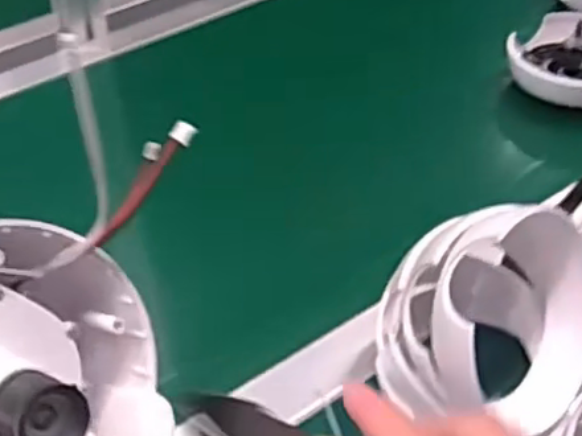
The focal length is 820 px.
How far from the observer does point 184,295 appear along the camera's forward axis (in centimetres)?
112.6

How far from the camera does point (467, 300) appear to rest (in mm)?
537

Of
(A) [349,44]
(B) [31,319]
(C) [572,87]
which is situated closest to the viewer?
(B) [31,319]

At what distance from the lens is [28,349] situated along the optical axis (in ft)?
0.947

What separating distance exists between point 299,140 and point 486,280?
654 millimetres

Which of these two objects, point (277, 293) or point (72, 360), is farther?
point (277, 293)

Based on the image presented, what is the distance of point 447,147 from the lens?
3.781 ft

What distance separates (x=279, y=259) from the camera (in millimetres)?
1159

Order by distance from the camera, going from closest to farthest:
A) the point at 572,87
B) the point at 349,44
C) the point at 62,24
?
the point at 572,87, the point at 62,24, the point at 349,44

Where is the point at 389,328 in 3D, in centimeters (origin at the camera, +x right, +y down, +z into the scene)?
(5.5, 6.1, 46.8)

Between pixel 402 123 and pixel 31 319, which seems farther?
pixel 402 123

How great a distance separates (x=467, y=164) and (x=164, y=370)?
50.4 cm

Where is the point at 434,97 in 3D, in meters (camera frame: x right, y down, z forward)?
(0.198, -0.168, 1.141)

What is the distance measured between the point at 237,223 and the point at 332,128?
0.190 meters

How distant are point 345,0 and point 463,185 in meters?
0.305

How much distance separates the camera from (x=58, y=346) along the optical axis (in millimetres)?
296

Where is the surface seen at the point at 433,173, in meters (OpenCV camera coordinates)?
(0.198, -0.063, 1.156)

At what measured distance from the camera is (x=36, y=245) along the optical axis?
283 mm

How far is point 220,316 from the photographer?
1.139 meters

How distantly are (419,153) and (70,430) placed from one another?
948mm

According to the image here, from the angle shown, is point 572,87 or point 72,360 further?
point 572,87

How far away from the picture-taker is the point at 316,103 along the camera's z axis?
3.761ft

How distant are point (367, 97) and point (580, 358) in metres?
0.721
